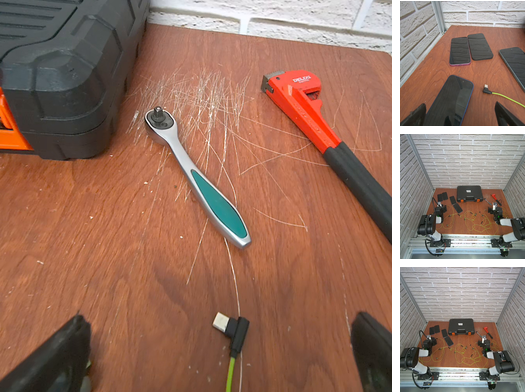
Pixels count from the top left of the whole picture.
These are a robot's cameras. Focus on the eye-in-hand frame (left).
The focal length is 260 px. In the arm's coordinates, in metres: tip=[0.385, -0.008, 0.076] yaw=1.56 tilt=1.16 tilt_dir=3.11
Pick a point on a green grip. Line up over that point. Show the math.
Green grip: pixel (196, 177)
Where the gripper would land: (214, 359)
Gap right in the picture ≈ -0.018 m
Gap up in the picture ≈ 0.113 m
Picture right, in the arm's axes = (cos(yaw), sin(yaw)) = (cos(1.56), sin(1.56)) = (0.011, 1.000)
Picture up, in the arm's axes = (-sin(yaw), cos(yaw)) = (-1.000, 0.011)
Move = gap right * picture right + gap up * picture up = -0.018 * (0.011, 1.000) + 0.113 * (-1.000, 0.011) = (-0.113, -0.017) m
New position = tip + move = (0.385, -0.008) + (-0.113, -0.017) = (0.272, -0.025) m
Length of the move = sqrt((-0.113)^2 + (-0.017)^2) = 0.114 m
Lined up already (within 0.02 m)? 0.114 >= 0.02, so no
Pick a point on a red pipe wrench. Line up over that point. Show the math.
Red pipe wrench: pixel (346, 160)
Where the gripper would land: (214, 359)
Gap right in the picture ≈ 0.114 m
Gap up in the picture ≈ 0.143 m
Picture right, in the arm's axes = (cos(yaw), sin(yaw)) = (cos(1.56), sin(1.56)) = (0.011, 1.000)
Picture up, in the arm's axes = (-sin(yaw), cos(yaw)) = (-1.000, 0.011)
Move = gap right * picture right + gap up * picture up = 0.114 * (0.011, 1.000) + 0.143 * (-1.000, 0.011) = (-0.142, 0.116) m
New position = tip + move = (0.385, -0.008) + (-0.142, 0.116) = (0.243, 0.108) m
Length of the move = sqrt((-0.142)^2 + 0.116^2) = 0.183 m
Lined up already (within 0.02 m)? 0.183 >= 0.02, so no
